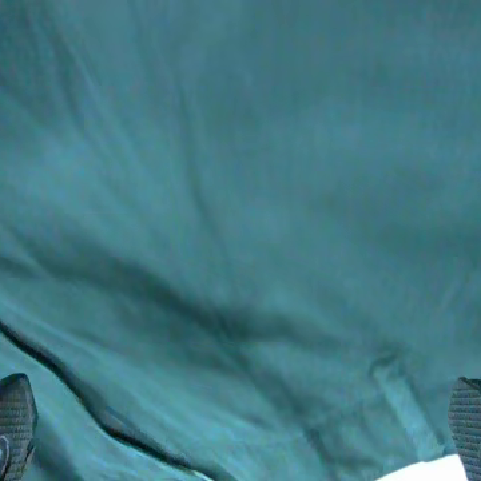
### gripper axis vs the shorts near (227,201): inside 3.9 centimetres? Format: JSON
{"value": true}

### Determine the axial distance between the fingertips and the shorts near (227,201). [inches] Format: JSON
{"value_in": 3.2}

